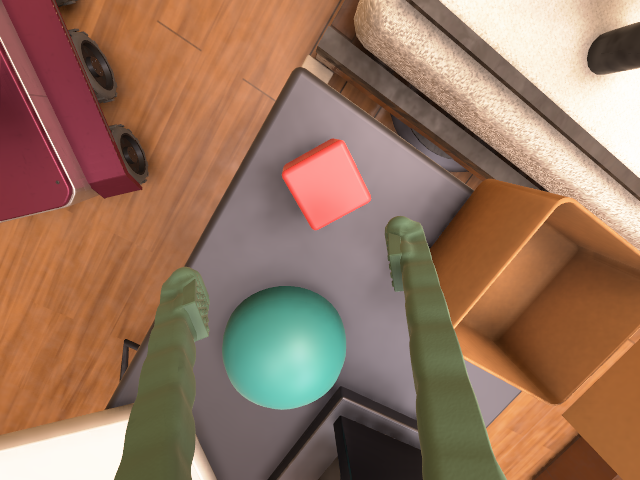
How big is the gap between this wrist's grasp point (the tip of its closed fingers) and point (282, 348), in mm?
120

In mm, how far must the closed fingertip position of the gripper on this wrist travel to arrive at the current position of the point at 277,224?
118

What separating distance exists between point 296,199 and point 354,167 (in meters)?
0.047

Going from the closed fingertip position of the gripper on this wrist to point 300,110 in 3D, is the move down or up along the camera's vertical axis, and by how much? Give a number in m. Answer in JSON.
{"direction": "up", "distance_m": 0.115}

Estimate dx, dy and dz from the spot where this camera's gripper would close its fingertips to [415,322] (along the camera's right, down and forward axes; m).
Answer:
(0.040, 0.012, -0.080)

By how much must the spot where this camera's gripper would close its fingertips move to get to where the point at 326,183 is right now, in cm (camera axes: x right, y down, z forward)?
(1.7, -5.1, 5.4)

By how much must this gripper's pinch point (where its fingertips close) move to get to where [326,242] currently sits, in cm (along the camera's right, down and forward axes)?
(1.9, -0.9, 12.2)

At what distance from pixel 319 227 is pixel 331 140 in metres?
0.067

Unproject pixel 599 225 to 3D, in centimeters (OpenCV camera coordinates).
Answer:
(18.4, -1.0, 21.2)

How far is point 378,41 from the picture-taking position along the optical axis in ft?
2.091

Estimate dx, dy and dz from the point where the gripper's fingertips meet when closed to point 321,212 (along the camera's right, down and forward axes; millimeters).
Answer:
(14, -32, 61)

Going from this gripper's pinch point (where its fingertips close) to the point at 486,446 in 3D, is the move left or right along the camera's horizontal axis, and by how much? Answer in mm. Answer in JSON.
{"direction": "right", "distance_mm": 42}

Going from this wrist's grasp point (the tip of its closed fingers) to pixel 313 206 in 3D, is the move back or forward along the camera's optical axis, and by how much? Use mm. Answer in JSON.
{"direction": "forward", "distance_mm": 59}

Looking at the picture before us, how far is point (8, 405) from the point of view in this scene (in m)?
1.228

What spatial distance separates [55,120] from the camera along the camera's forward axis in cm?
74.8

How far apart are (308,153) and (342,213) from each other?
2.13 inches

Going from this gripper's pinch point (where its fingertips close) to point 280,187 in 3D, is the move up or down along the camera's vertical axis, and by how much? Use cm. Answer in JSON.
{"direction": "up", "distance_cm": 5.6}

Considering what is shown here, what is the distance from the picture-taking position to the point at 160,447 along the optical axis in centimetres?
7.1

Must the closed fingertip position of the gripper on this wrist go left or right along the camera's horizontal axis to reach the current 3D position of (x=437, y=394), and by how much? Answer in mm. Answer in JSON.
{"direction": "right", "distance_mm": 38}

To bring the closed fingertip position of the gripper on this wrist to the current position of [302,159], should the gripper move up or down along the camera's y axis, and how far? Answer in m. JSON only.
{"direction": "up", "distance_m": 0.069}
